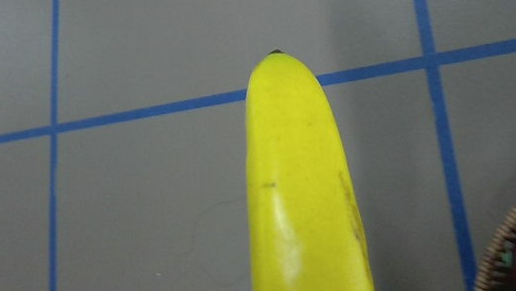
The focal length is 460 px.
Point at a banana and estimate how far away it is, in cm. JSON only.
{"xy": [313, 285], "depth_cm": 12.2}
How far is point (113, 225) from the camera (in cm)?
45.6
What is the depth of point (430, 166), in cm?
34.9
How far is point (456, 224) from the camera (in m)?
0.335
